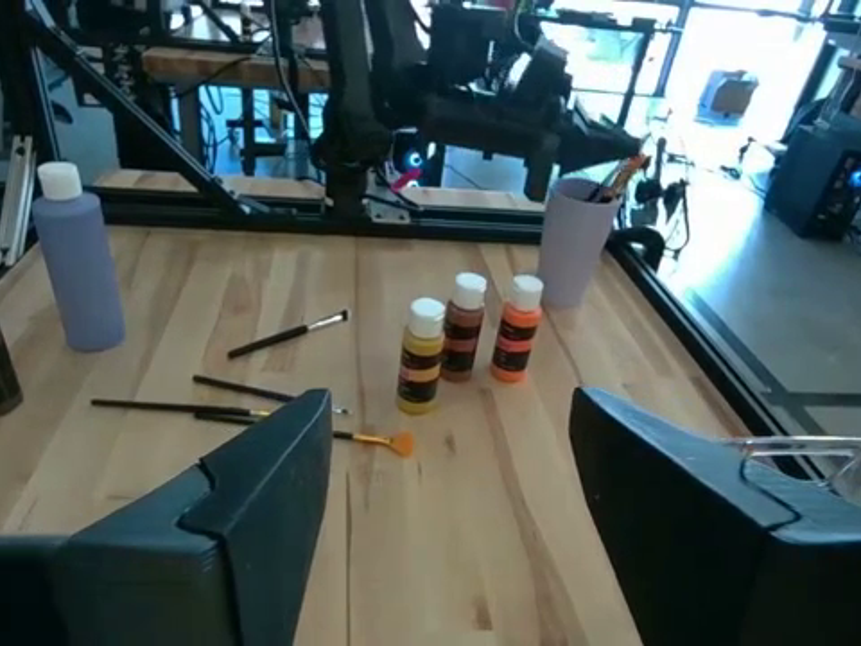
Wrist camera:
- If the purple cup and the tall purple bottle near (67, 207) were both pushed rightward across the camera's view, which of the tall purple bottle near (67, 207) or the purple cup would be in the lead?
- the purple cup
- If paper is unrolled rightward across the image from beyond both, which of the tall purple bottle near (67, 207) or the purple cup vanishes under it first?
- the tall purple bottle
